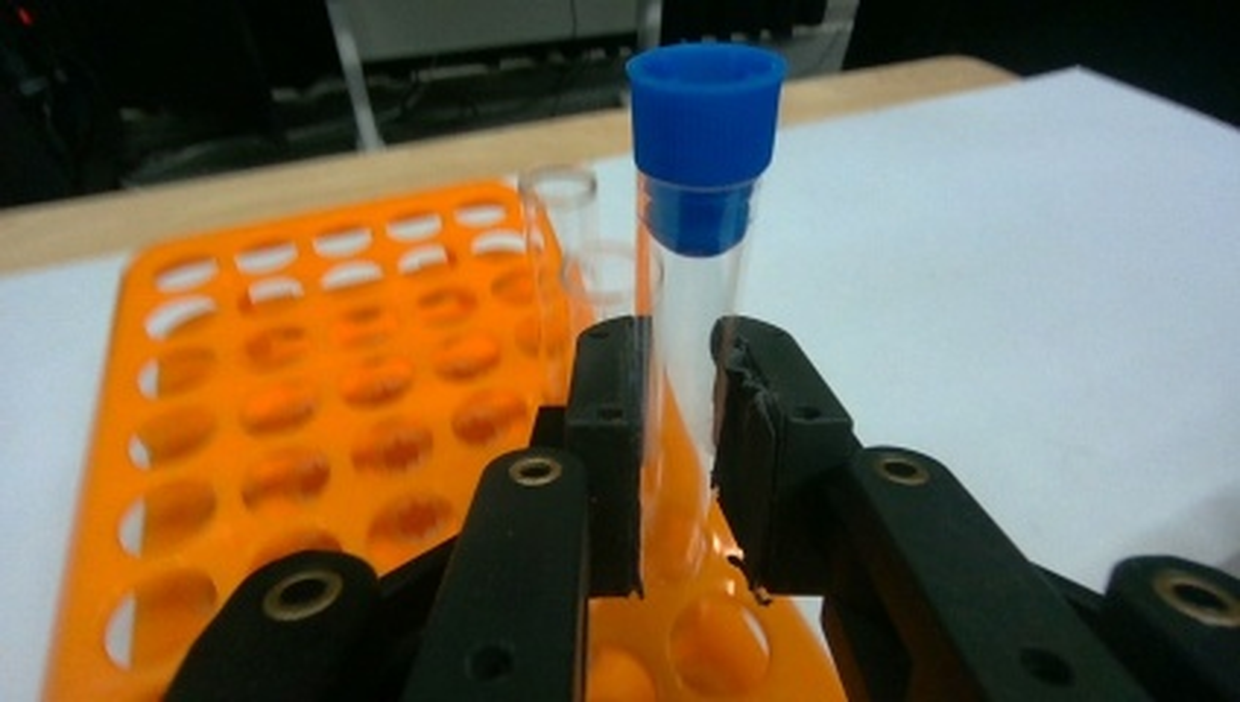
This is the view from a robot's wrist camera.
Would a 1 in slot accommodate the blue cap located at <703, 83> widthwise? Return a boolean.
true

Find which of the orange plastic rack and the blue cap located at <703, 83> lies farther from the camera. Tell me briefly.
It would be the orange plastic rack.

